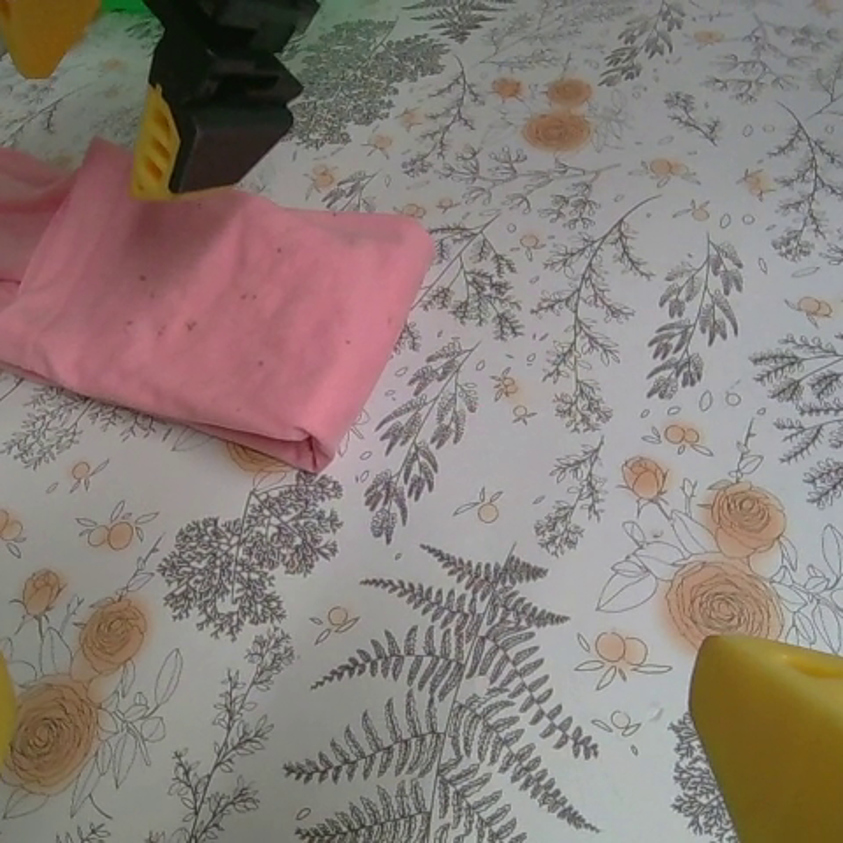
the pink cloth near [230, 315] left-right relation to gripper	Left
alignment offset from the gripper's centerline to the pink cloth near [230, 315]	Left 0.054 m, down 0.027 m
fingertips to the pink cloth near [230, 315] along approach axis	0.253 m
